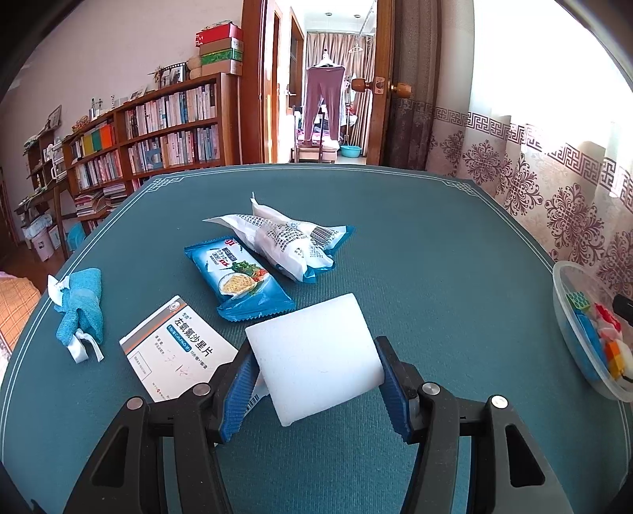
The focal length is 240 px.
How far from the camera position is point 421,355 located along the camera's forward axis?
159 mm

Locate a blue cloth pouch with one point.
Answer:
(81, 308)

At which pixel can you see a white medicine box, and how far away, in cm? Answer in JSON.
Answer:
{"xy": [174, 348], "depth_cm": 13.2}

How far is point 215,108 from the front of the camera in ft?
3.245

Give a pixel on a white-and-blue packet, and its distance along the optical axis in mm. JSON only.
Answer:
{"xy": [285, 241], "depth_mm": 183}

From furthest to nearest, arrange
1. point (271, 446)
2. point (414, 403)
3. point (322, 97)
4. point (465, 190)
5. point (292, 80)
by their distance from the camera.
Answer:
point (292, 80) > point (322, 97) > point (465, 190) > point (271, 446) > point (414, 403)

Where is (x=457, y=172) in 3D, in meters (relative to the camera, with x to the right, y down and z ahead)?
(0.427, -0.323, 0.610)

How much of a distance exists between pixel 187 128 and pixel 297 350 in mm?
1496

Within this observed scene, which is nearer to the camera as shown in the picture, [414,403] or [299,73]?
[414,403]

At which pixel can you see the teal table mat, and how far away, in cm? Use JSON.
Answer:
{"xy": [435, 257], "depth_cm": 24.7}

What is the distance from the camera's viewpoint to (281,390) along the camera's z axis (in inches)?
3.51

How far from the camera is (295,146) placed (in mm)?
2910

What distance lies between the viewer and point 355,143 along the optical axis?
3.787 meters

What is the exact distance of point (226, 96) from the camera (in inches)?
37.41

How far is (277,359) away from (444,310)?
0.159 m

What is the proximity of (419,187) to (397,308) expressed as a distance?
314mm

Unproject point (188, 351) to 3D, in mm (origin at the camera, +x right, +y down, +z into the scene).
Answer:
(-81, 46, 132)

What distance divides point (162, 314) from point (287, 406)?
12.3cm

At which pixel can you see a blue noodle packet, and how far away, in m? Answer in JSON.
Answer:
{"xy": [237, 277], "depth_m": 0.182}

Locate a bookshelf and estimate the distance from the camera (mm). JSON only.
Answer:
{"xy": [158, 131], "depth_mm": 1016}

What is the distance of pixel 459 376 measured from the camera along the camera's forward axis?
0.145 metres

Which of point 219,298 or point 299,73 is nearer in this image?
point 219,298

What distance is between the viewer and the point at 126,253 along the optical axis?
0.774ft
